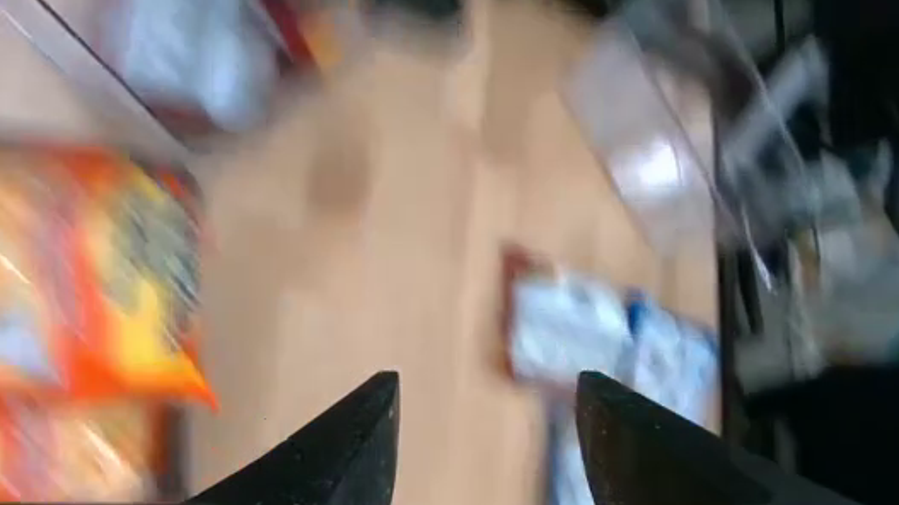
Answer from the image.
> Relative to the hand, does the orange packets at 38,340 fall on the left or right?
Left, I think.
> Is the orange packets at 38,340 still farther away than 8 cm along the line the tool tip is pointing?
yes
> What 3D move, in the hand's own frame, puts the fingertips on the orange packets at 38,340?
The gripper should go 16.8 cm left, 3.6 cm down and 10.2 cm forward.
